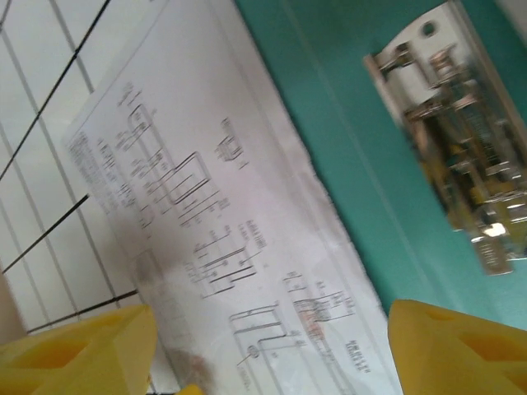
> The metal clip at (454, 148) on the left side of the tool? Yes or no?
no
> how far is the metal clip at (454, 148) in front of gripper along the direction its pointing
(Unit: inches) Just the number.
2.2
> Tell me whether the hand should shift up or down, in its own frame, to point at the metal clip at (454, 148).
up
